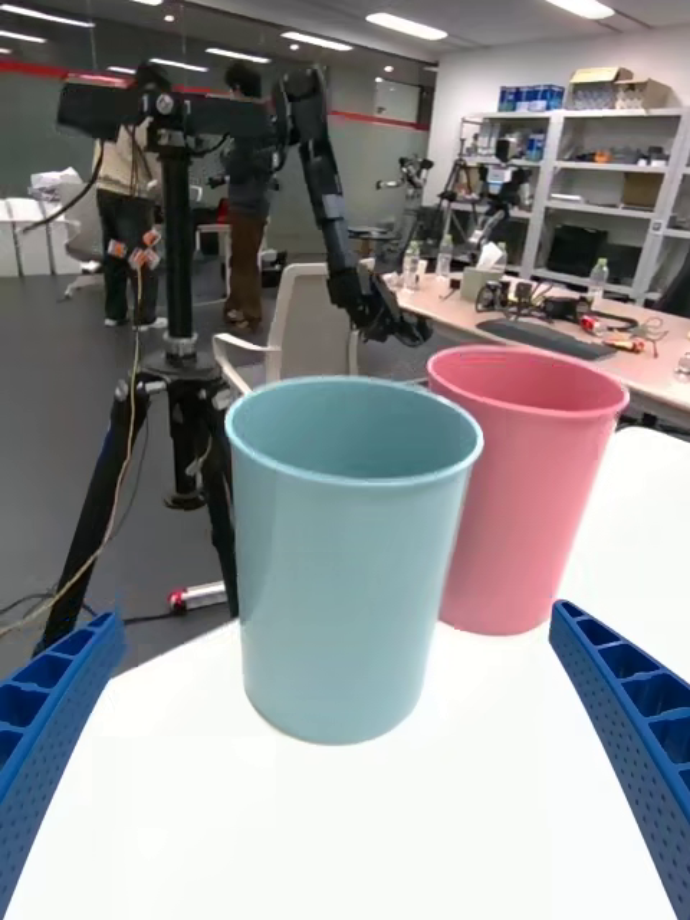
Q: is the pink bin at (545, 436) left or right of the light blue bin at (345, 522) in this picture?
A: right
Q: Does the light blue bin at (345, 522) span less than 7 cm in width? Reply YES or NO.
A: NO
